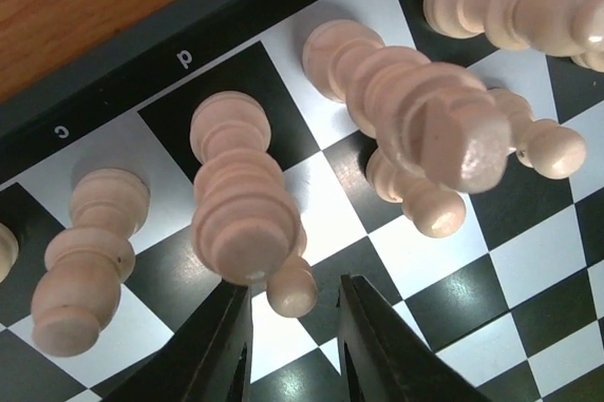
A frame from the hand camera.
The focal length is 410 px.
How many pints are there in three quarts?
Six pints
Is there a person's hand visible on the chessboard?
No, there isn't.
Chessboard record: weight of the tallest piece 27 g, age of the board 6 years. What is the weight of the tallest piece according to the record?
27 g
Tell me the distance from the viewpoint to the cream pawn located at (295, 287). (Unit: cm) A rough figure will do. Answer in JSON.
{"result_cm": 8}
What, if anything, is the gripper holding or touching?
The gripper's open fingers are on either side of a small pale pawn, but they don't clearly appear to be touching it.
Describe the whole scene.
Looking down, a black and white checkered chessboard holds several pale, cream-coloured chess pieces. The board has a black border with letters on it, and a brown wooden surface shows in the top left corner. Two dark gripper fingers reach in from the bottom edge.
